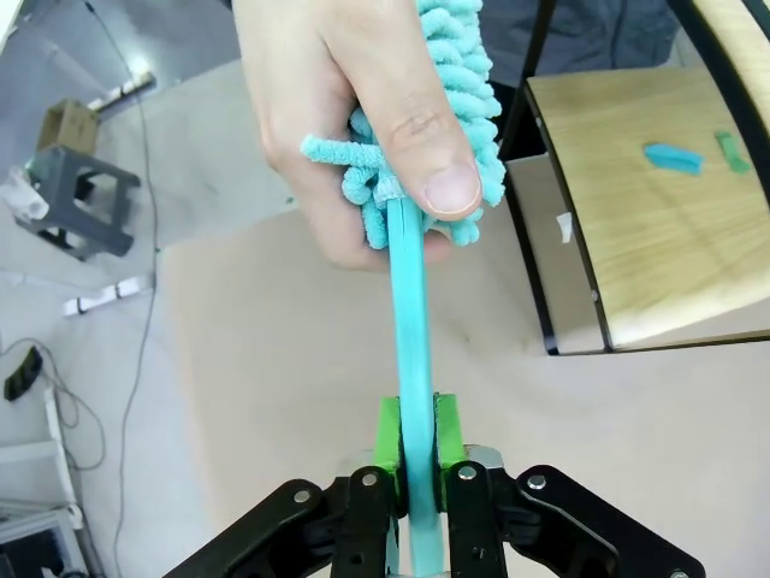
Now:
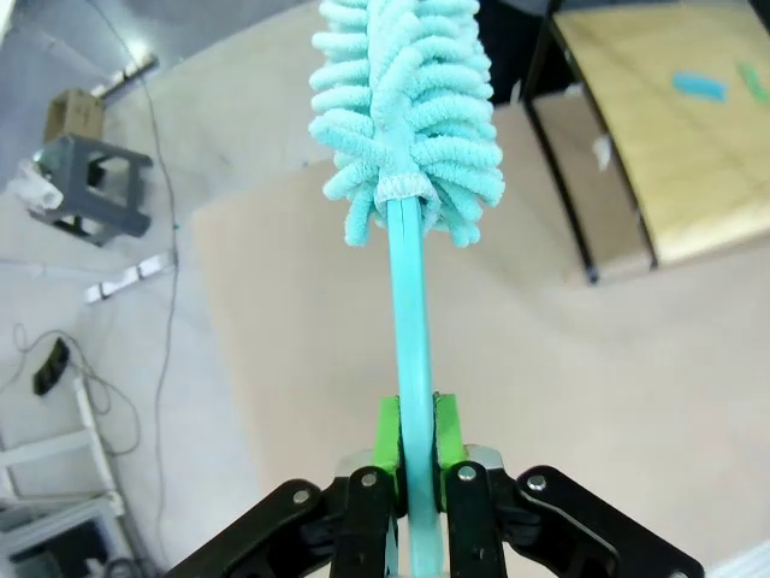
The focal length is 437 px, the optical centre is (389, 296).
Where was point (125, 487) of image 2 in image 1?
[86, 502]
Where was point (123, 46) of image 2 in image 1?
[123, 62]
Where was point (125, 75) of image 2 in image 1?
[122, 91]
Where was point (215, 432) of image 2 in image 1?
[179, 459]
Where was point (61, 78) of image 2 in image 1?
[61, 88]
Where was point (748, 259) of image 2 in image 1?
[719, 331]
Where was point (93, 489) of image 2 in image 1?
[54, 500]
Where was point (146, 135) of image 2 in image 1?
[136, 154]
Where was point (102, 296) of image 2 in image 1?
[79, 311]
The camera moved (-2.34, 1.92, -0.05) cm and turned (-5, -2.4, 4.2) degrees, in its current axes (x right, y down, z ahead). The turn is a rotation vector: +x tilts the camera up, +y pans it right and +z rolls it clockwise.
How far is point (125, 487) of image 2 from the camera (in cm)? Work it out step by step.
Match in image 1: (86, 502)
Lens distortion: too large to triangulate
Depth by eye ≈ 142.6 cm
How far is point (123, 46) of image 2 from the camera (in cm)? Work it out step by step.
Match in image 1: (123, 62)
Lens distortion: too large to triangulate
Depth by eye ≈ 159.3 cm
